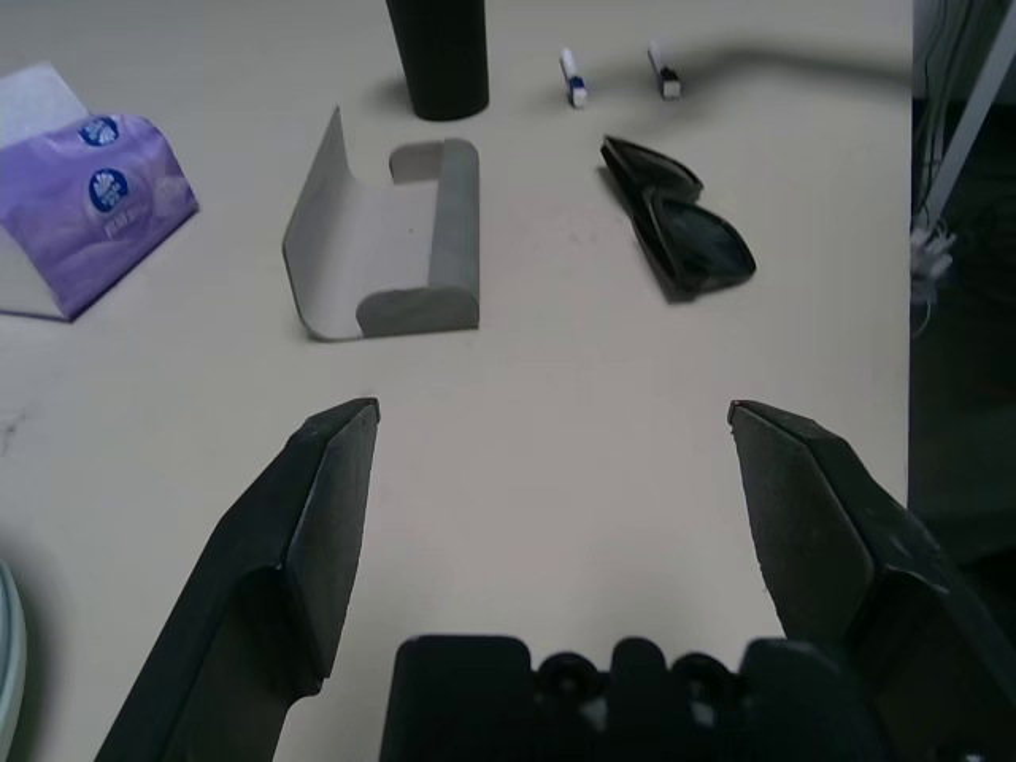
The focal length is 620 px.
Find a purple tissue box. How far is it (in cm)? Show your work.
Location: (97, 189)
Edges: (99, 116), (99, 296)
Span in the image = 296 - 116 = 180 px
Physical span ≈ 10.4 cm
Distance = focal length · physical span / span in the image = 620 · 10.4 / 180 = 35.8 cm
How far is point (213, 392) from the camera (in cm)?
27.8
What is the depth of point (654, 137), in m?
0.41
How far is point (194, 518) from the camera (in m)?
0.23
